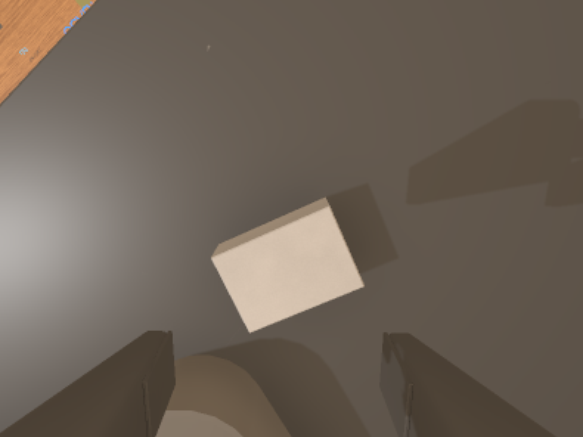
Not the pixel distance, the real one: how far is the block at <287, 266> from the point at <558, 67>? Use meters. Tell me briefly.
The block at <287, 266> and the point at <558, 67> sit about 0.165 metres from each other.
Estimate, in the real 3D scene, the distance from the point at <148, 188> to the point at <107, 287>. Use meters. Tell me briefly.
The 3D distance between the point at <148, 188> and the point at <107, 287> comes to 0.065 metres.
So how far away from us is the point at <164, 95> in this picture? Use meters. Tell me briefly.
The z-distance from the camera to the point at <164, 95> is 0.219 metres.
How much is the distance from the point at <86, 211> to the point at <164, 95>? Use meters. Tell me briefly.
From the point at <86, 211> to the point at <164, 95> it is 0.078 metres.
